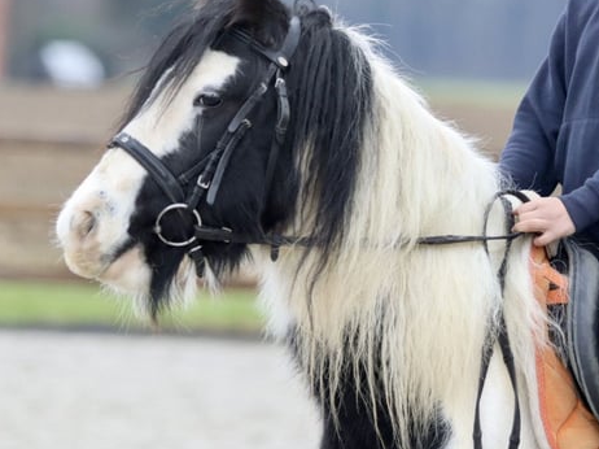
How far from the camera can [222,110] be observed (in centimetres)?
480

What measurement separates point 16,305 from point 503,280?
1925 centimetres

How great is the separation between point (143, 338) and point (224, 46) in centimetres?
1577

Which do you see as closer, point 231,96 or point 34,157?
point 231,96

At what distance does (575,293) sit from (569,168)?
510 mm

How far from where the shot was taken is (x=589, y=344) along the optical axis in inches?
192

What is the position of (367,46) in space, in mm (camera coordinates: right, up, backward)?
(146, 382, -5159)

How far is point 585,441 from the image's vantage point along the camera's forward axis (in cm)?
491

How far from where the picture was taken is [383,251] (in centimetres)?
497

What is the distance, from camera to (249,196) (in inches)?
190

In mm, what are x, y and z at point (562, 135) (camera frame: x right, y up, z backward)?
(608, 206, -5564)

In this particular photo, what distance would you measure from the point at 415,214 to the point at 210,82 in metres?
0.54

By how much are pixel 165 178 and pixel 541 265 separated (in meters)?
0.93

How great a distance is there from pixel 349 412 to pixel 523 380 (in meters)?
0.37

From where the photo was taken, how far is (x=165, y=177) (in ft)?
15.3

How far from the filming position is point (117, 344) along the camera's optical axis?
65.1 ft

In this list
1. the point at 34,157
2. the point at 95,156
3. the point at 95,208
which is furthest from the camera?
the point at 34,157

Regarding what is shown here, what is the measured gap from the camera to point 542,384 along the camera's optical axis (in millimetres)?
4920

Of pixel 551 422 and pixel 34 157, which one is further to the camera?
pixel 34 157

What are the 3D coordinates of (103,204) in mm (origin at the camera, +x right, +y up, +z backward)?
(-376, 38, -4610)

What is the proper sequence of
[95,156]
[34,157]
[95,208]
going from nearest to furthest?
[95,208] < [95,156] < [34,157]

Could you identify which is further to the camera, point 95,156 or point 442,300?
point 95,156

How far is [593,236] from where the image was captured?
541 cm
